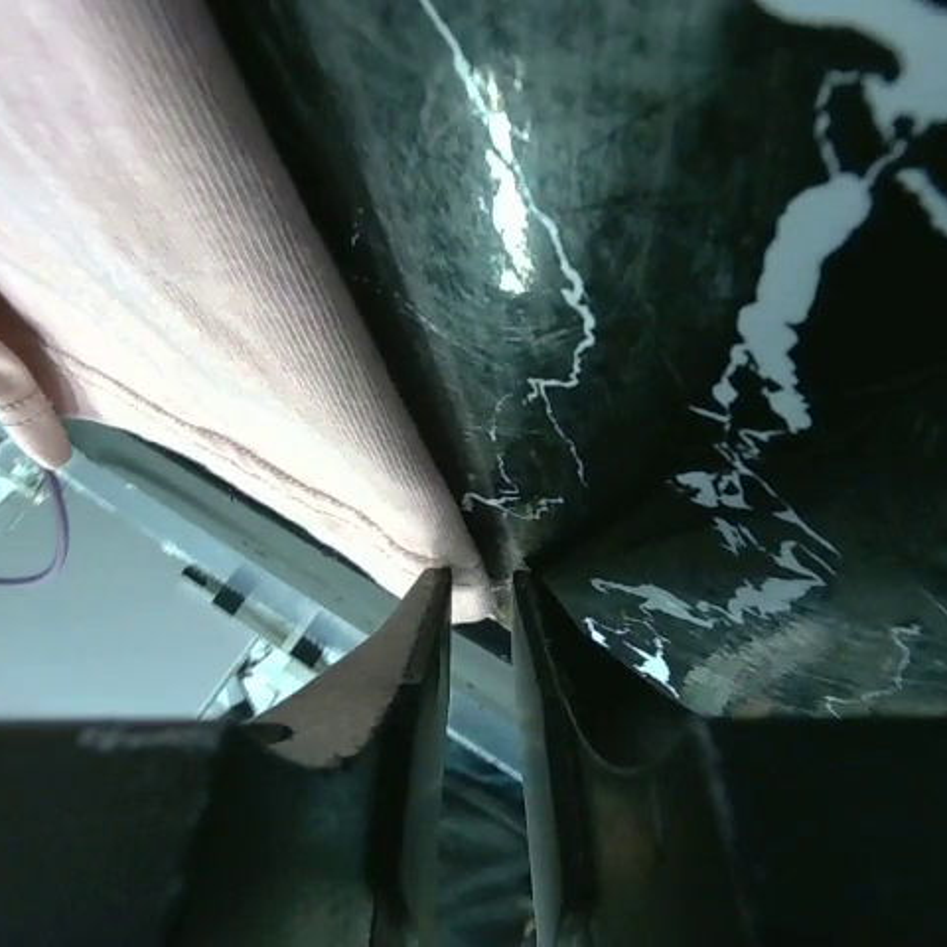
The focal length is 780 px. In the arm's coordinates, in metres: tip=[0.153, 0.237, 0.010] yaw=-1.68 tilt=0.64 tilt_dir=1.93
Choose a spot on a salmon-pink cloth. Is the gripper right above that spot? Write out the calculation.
Salmon-pink cloth: pixel (75, 202)
Going straight down, the gripper lands at: (493, 563)
Error right in the picture ≈ -0.059 m
Error up in the picture ≈ 0.069 m
Picture right, in the arm's axes = (cos(yaw), sin(yaw)) = (cos(-1.68), sin(-1.68)) = (-0.109, -0.994)
Picture up, in the arm's axes = (-sin(yaw), cos(yaw)) = (0.994, -0.109)
Move = error right × picture right + error up × picture up = -0.059 × (-0.109, -0.994) + 0.069 × (0.994, -0.109) = (0.075, 0.051) m
Target = tip + move = (0.153, 0.237) + (0.075, 0.051) = (0.228, 0.288) m
Length of the move = √(0.075² + 0.051²) = 0.091 m
Lined up (within 0.02 m)? 0.091 ≥ 0.02, so no
